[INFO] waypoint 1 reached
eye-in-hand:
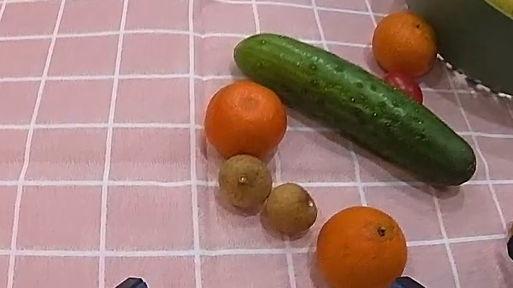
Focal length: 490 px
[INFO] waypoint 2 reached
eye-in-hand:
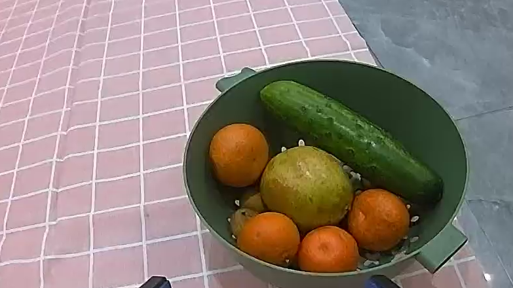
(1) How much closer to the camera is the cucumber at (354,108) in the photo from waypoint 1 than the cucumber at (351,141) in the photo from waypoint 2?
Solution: 3.5 inches
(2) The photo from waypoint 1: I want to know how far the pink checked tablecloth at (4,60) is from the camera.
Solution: 11.2 inches
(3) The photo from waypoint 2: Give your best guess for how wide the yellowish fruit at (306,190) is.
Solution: 2.7 inches
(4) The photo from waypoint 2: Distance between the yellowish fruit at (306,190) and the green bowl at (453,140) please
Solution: 4.5 inches
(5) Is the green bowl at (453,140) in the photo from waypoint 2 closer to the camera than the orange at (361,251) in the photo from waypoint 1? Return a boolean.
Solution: false
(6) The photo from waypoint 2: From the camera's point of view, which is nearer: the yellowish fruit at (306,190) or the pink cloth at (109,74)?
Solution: the yellowish fruit
